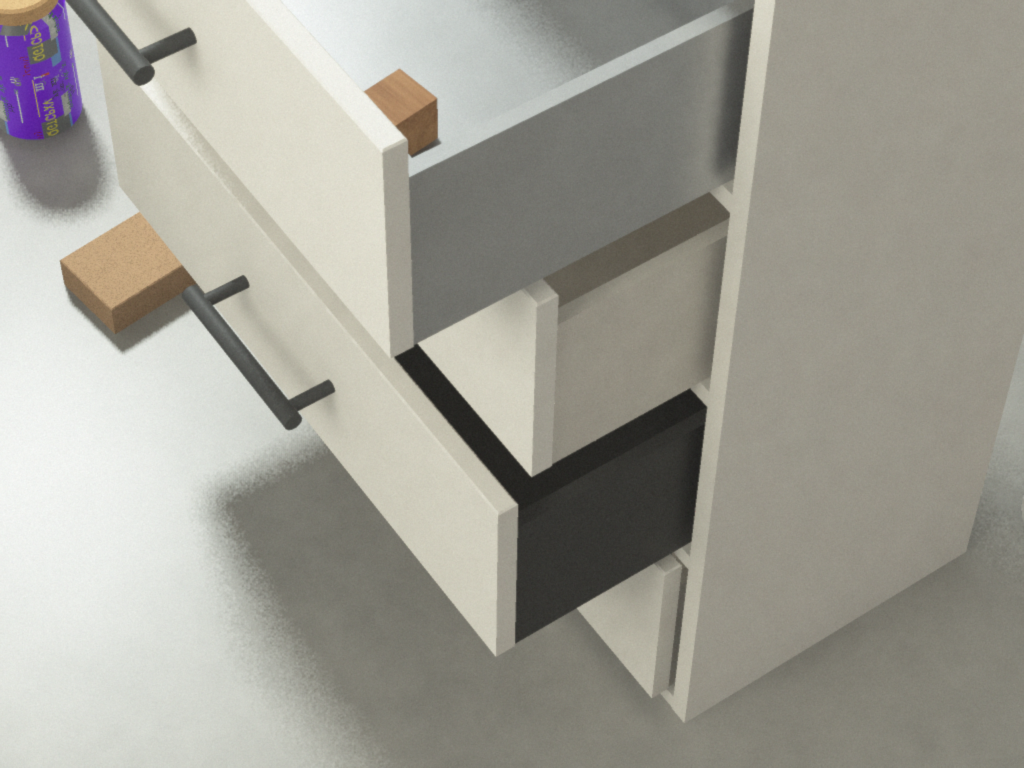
**If I drew a straight line from the surface at (847, 699) to the box seen at (125, 273), how long would it be? Give it in feet. Leave out the unit.**
1.8

**How far away from the viewer does the box seen at (125, 273) sit? Give it in feet. Leave out the unit.**
5.6

**How far does the camera sit from the surface at (390, 376)? Give it in feet. Leave out the unit.**
4.3

**How much larger is the depth of the surface at (881, 555) than that of the surface at (769, 246)? Give it in feet. Leave out the unit.**
1.1

**Is the surface at (293, 379) or the surface at (451, 157) the nearer one?**
surface at (451, 157)

**Guess how far the surface at (339, 680) is from the lens. Give it in feet. Leave out the unit.**
5.1

**How far back from the lens is the surface at (847, 699)? Give it in feet. Leave out the unit.**
5.0

